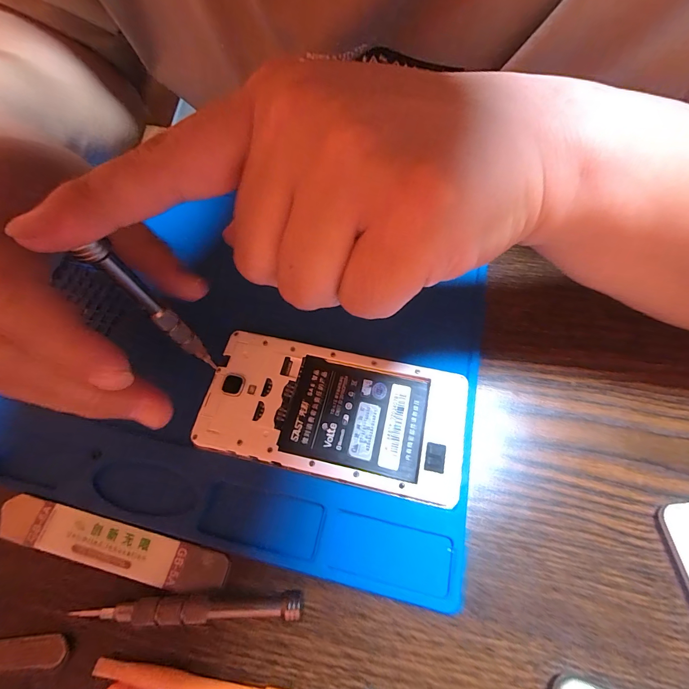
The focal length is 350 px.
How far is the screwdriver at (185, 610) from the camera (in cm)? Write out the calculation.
Opposite edges: (68, 615), (303, 605)
Real size across the line of sight ≈ 10.6 cm
Size in pixels = √((303 - 68)² + (615 - 605)²) = 235 px
Depth = focal length · real size / size in pixels = 350 · 10.6 / 235 = 15.8 cm
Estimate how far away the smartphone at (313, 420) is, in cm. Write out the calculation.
Opposite edges: (210, 382), (463, 446)
Real size across the line of sight ≈ 14.3 cm
Size in pixels = √((463 - 210)² + (446 - 382)²) = 261 px
Depth = focal length · real size / size in pixels = 350 · 14.3 / 261 = 19.2 cm
